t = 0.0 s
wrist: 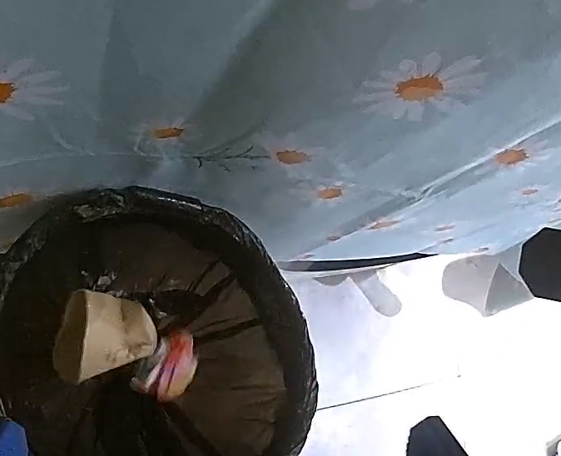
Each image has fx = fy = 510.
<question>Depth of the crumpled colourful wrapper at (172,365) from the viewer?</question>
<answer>About 16.2 inches.</answer>
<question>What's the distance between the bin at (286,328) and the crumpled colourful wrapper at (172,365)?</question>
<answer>About 3.9 inches.</answer>
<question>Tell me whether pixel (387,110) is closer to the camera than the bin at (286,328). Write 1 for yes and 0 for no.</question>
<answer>1</answer>
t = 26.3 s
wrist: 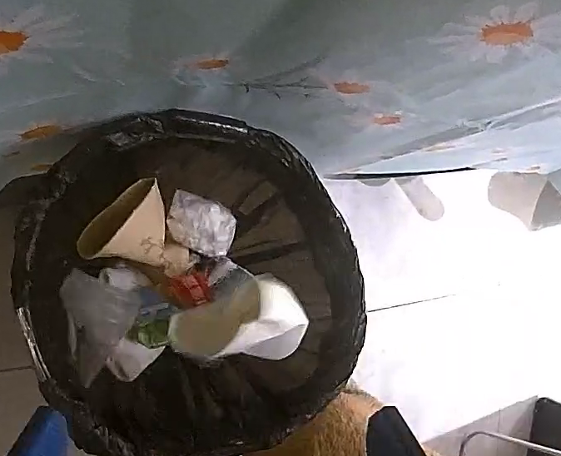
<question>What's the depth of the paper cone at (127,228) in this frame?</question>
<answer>About 15.0 inches.</answer>
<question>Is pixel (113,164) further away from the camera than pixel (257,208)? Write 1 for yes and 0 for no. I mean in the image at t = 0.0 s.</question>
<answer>0</answer>
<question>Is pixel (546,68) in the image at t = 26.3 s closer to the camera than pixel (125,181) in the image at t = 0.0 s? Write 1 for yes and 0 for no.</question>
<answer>1</answer>
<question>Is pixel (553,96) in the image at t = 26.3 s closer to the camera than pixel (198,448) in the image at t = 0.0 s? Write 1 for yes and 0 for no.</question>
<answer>1</answer>
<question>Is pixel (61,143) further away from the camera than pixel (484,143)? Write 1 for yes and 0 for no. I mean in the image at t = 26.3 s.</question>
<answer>0</answer>
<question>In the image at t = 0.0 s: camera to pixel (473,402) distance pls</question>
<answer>About 47.1 inches.</answer>
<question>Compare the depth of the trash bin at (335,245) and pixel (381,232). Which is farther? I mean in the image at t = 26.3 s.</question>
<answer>Pixel (381,232).</answer>
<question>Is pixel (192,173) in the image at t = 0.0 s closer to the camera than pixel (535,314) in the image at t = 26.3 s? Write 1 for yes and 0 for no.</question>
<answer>1</answer>
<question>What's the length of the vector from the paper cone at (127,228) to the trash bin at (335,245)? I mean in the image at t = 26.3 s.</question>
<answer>About 6.3 inches.</answer>
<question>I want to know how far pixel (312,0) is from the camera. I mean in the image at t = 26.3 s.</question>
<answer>About 6.1 inches.</answer>
